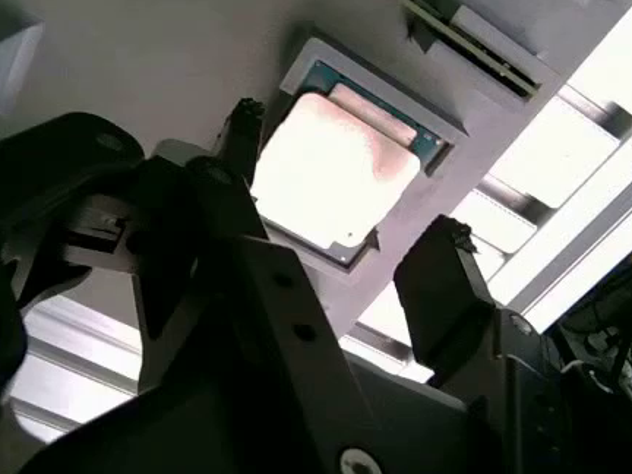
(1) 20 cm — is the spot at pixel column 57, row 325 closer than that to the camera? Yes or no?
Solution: no
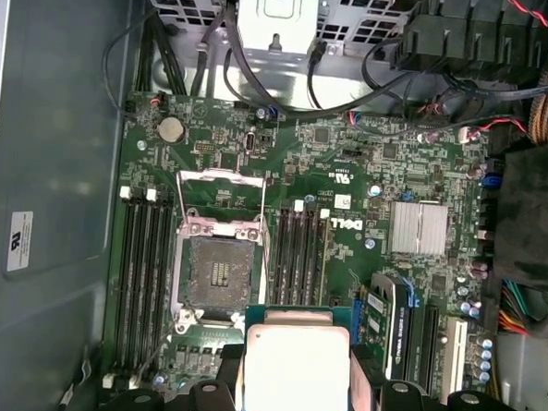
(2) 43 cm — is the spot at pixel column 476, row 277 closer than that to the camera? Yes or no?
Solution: yes
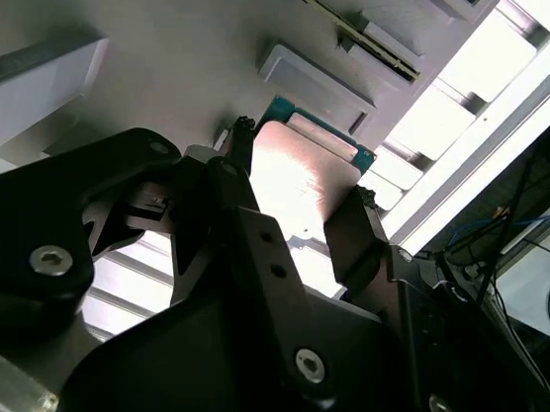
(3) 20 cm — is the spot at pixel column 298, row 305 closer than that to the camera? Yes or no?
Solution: yes
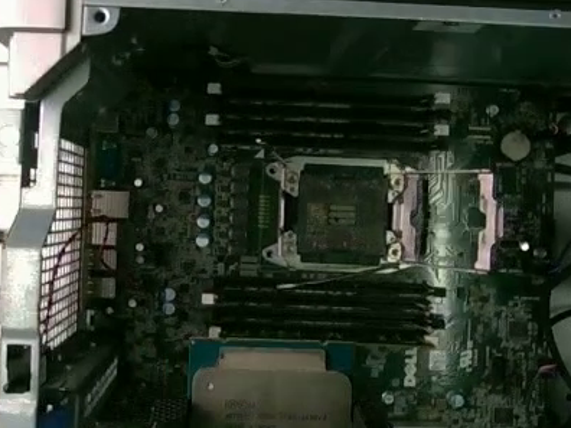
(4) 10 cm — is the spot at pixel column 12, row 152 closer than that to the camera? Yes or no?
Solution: no
